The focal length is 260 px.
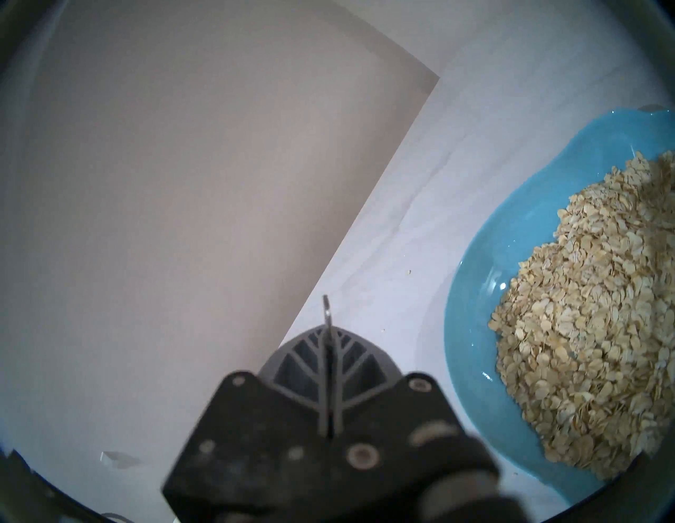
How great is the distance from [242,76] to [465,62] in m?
0.715

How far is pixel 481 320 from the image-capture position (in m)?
0.194

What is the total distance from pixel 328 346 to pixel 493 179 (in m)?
0.315

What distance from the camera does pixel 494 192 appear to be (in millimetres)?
291

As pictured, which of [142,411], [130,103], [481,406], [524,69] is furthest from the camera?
[142,411]

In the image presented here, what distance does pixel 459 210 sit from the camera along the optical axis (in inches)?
13.29

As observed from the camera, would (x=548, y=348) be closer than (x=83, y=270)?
Yes

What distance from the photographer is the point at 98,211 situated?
74.2 centimetres

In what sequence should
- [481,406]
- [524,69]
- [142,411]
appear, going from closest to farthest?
[481,406]
[524,69]
[142,411]

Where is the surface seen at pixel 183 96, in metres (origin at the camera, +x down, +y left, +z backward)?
(-0.544, 0.501, -0.761)

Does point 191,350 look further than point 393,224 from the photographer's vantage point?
Yes

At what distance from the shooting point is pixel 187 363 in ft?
2.869

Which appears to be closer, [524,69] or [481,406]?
[481,406]

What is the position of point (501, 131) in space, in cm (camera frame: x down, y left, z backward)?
(-18.6, -24.5, -33.7)

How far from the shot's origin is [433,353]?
25.1cm

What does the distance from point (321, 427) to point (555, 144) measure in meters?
0.335

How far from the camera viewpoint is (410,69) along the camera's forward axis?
924mm

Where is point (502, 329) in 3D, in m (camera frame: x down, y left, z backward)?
(0.052, -0.126, -0.179)

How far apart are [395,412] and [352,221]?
0.906m

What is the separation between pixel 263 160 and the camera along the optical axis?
2.794 feet

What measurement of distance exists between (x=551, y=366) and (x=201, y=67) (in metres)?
1.116

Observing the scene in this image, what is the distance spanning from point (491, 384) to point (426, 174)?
43.4cm

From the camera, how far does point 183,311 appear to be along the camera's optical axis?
85.1 centimetres
